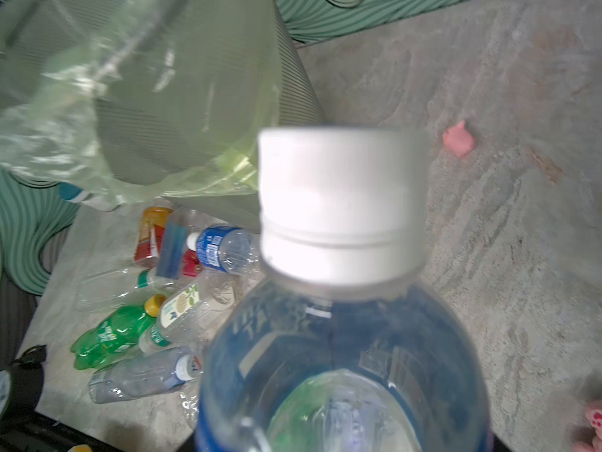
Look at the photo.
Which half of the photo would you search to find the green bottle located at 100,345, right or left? Left.
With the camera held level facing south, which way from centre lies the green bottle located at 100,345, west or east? East.
